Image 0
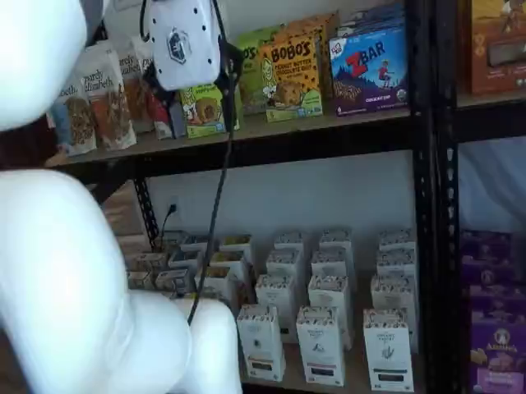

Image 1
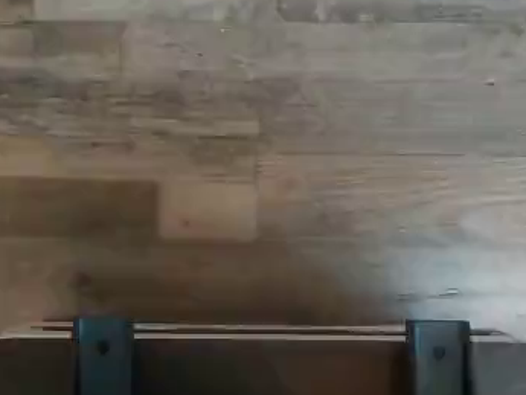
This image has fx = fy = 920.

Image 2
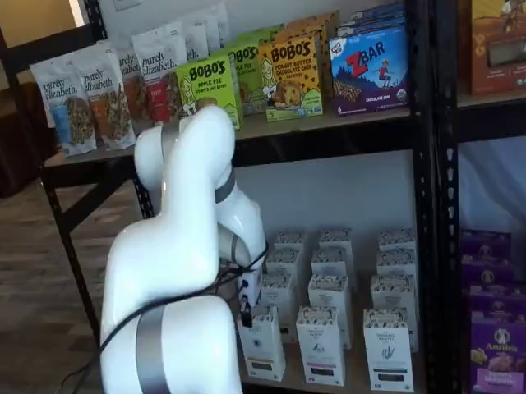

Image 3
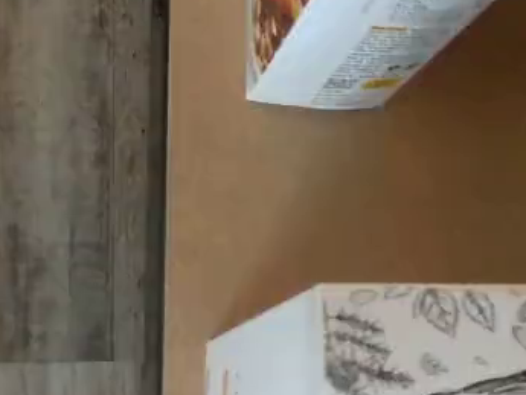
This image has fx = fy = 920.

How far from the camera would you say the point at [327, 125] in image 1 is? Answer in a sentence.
From where the picture was taken, the point at [327, 125] in image 1 is about 99.7 centimeters away.
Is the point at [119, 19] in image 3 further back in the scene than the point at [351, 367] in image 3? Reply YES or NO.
YES.
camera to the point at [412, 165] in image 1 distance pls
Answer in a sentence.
The z-distance from the camera to the point at [412, 165] in image 1 is 100.1 centimeters.
